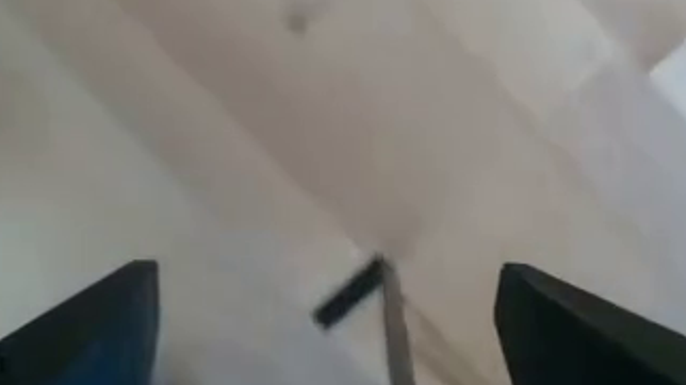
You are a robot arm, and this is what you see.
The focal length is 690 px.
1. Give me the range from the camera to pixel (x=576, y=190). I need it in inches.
12.5 inches
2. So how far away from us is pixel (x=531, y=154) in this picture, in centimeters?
31.3 centimeters
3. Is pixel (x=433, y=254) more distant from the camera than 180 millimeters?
yes
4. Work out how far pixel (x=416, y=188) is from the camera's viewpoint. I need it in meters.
0.316 meters
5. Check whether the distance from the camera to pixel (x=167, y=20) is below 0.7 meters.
yes
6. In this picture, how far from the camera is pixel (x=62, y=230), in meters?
0.167 meters
